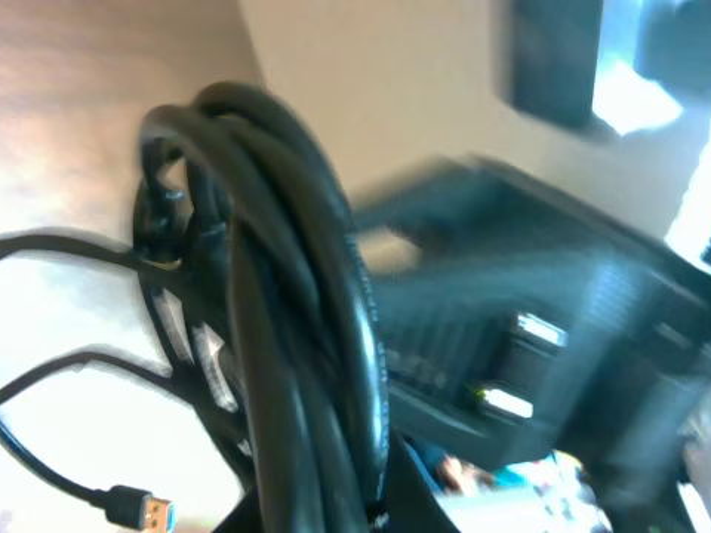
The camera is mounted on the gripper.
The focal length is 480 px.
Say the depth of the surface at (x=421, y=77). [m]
0.787
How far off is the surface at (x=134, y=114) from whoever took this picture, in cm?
46.9
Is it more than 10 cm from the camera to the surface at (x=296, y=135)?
nope
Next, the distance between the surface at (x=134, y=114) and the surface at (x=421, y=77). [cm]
48.2
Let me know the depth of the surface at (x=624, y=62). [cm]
10.5
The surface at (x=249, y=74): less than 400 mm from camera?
nope
